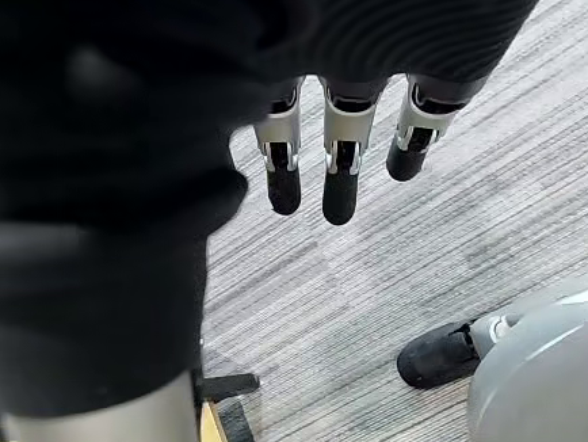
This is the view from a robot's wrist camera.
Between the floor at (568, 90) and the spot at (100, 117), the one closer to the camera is the spot at (100, 117).
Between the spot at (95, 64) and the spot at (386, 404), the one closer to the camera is the spot at (95, 64).
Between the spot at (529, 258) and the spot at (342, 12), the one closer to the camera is the spot at (342, 12).
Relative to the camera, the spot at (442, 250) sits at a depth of 54.8 cm.
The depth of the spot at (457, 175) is 56.3 cm.
